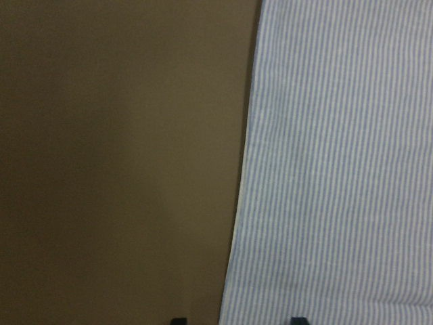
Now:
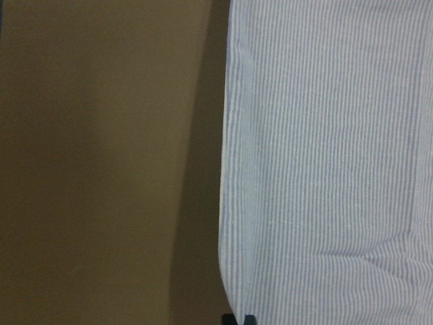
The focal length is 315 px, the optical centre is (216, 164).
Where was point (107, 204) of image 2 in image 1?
[116, 240]
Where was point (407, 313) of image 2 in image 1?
out of view
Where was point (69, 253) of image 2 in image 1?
[68, 301]
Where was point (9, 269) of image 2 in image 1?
out of view
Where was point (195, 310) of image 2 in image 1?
out of view
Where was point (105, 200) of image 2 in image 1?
[113, 236]
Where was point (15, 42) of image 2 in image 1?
[6, 40]
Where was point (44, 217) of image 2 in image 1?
[39, 256]
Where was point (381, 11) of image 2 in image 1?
out of view
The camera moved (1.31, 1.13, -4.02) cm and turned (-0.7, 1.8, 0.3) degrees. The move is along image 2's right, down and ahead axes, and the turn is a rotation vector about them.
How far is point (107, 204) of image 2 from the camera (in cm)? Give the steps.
Same point in image 1: (116, 240)
Lens distortion: small
With the camera's turn undone = (116, 240) rotated by (0.7, -1.8, -0.3) degrees = (106, 237)
Parallax in y = 237 - 204 = 33 px
Pixels from centre = 237 - 164 = 73 px
Depth = (focal length × move down - pixels from centre × move ahead) / parallax = (315 × 1.13 - 73 × (-4.02)) / 33 = (355.95 - (-293.46)) / 33 = 649.41 / 33 = 19.7 cm
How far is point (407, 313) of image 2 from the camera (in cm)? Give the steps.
Same point in image 1: out of view, so can't triangulate
Depth by eye ≈ 19.4 cm
